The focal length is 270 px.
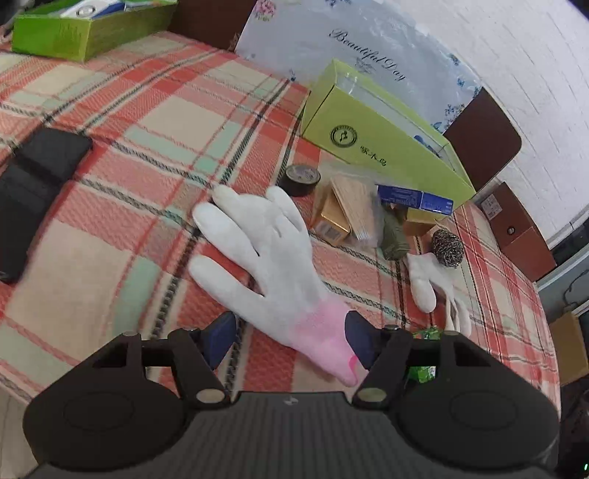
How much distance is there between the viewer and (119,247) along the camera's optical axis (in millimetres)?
156

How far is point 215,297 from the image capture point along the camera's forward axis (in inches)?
6.63

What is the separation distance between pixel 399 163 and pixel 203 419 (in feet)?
1.224

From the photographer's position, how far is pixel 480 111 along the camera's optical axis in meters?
0.446

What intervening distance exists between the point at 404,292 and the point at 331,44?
0.460 m

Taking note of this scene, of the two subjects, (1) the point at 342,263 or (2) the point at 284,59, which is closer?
(1) the point at 342,263

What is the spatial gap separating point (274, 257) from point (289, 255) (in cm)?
1.1

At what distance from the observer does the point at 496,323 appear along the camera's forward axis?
35.8cm

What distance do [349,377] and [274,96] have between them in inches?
15.42

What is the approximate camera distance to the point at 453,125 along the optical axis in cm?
49.0

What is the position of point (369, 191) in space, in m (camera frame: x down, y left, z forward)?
(-0.062, -0.085, 0.283)

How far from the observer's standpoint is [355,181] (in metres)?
0.278

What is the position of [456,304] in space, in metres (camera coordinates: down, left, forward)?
(0.067, -0.203, 0.285)

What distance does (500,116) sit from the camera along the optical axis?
0.438m

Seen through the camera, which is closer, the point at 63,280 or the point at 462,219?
the point at 63,280

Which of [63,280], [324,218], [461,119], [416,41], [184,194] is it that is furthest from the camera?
[461,119]

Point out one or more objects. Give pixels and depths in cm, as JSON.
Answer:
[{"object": "pink-cuffed glove", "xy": [272, 258], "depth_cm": 19.6}]

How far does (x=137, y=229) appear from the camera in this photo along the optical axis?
169mm
